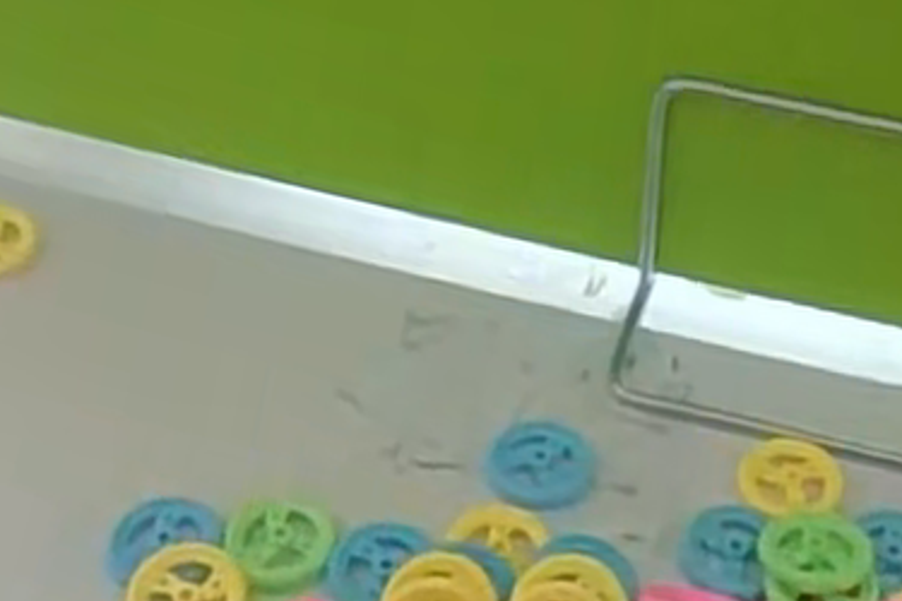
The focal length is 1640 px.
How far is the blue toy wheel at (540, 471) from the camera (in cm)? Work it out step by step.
Edge pixels: (483, 466), (597, 466)
Physical span ≈ 3.2 cm
Span in the image = 597 − 483 = 114 px
Depth = focal length × physical span / span in the image = 1640 × 3.2 / 114 = 46.0 cm
